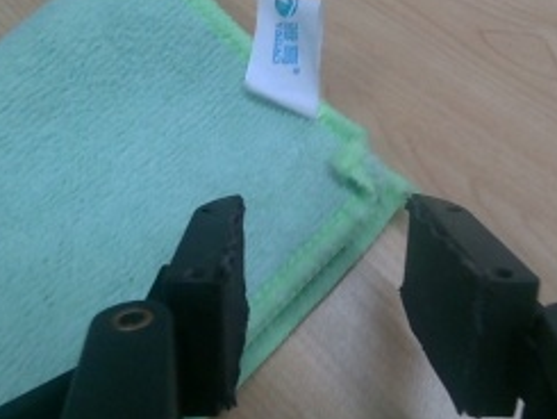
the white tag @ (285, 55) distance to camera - 14.6cm
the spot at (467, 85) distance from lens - 15.4cm
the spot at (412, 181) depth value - 14.1cm
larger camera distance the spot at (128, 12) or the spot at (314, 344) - the spot at (128, 12)
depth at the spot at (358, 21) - 16.7cm
